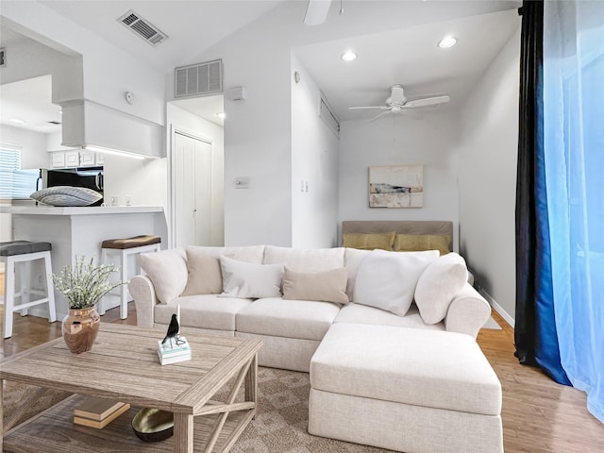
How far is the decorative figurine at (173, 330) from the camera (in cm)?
147.1
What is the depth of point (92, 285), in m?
1.494
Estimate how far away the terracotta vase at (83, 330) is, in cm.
147.3
